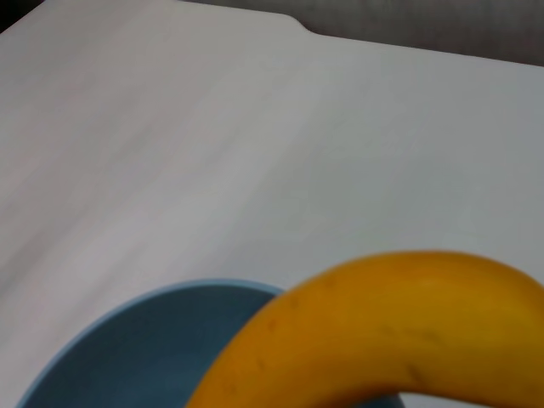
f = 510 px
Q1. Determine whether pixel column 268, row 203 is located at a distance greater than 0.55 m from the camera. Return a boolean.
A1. false

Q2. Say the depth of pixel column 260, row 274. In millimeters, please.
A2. 328 mm

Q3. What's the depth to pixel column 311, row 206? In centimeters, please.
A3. 35.8 cm

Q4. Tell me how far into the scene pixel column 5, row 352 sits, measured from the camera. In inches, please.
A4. 13.1 in

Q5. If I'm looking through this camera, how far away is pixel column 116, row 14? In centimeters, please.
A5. 64.1 cm

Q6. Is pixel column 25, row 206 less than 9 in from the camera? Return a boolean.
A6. false

